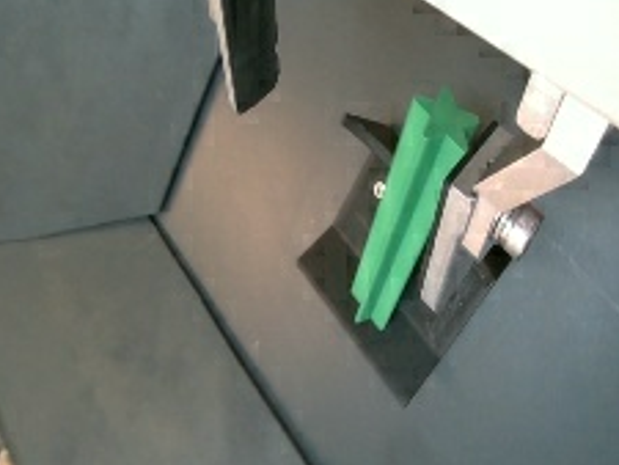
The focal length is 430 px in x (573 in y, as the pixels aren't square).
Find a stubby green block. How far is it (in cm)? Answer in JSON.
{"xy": [436, 136], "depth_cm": 20.8}
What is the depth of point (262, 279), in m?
0.416
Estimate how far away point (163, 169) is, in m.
0.451
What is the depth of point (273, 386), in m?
0.422
